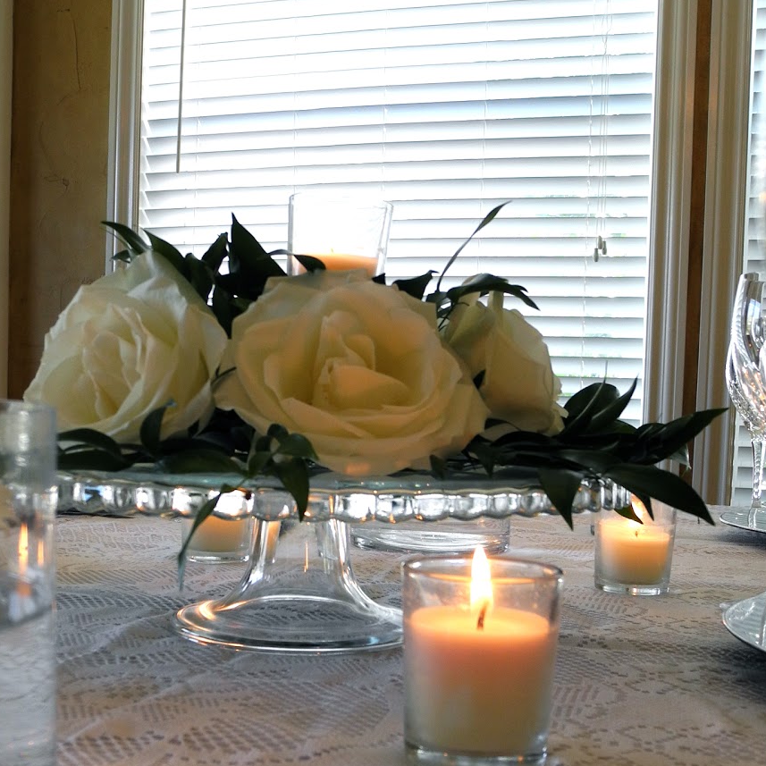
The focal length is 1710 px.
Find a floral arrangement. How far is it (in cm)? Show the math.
Location: (330, 377)
Edge pixels: (49, 338), (707, 424)
Apparent size = √((707 − 49)² + (424 − 338)²) = 664 px
True size ≈ 32.3 cm
Depth = focal length × true size ÷ apparent size = 1710 × 32.3 ÷ 664 = 83.2 cm
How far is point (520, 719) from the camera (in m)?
0.70
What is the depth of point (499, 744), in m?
0.69
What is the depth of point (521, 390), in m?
0.87
